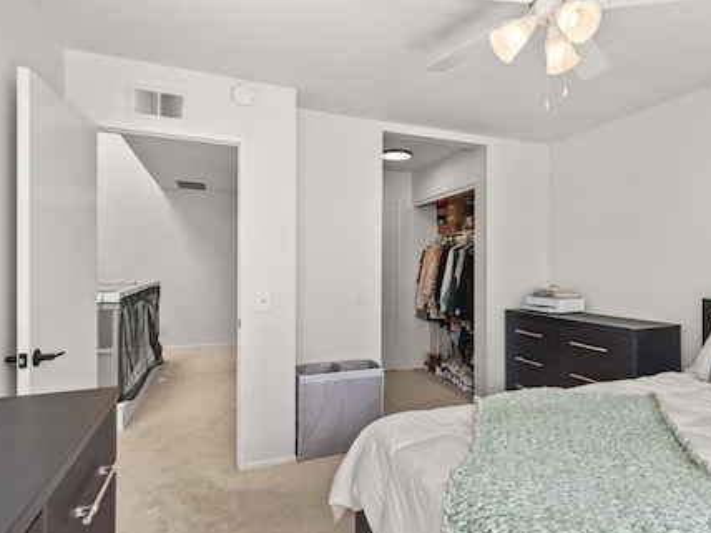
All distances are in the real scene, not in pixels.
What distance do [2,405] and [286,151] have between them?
2095 mm

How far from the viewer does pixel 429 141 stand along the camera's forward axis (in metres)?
3.84

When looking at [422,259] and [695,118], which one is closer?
[695,118]

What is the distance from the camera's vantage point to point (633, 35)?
79.8 inches

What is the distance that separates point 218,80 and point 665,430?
9.27 feet

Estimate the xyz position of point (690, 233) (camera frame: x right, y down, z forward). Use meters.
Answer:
(2.11, -0.21, 2.66)

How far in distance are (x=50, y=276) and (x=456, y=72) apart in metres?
2.16

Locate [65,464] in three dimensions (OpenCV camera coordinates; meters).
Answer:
(-0.48, 0.34, 0.86)

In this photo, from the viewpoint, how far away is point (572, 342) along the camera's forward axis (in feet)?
10.1

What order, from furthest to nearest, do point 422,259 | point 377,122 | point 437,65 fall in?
point 422,259 → point 377,122 → point 437,65

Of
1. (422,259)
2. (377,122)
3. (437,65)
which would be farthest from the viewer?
(422,259)

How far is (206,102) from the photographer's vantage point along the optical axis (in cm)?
282

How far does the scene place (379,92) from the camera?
2893mm

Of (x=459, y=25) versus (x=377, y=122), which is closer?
(x=459, y=25)

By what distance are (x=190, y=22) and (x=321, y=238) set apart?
157 centimetres

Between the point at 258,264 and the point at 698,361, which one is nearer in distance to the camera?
the point at 698,361

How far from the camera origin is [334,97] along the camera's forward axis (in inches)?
119

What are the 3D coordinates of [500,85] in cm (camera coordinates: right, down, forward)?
(89, -111, 272)

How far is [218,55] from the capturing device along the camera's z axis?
2.55 meters

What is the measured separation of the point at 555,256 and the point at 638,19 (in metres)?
2.28

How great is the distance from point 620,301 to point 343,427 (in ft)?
7.16

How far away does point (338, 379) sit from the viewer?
10.1 feet

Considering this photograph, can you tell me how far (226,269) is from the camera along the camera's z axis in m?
7.00
